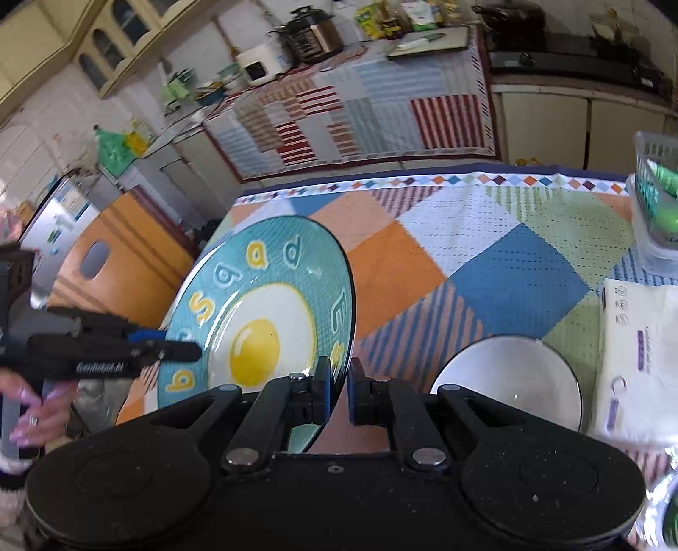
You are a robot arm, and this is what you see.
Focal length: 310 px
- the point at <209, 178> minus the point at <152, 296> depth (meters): 1.15
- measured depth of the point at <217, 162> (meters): 1.67
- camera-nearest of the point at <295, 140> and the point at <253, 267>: point at <253, 267>
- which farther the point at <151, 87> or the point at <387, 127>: point at <151, 87>
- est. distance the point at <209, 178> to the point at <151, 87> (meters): 1.01
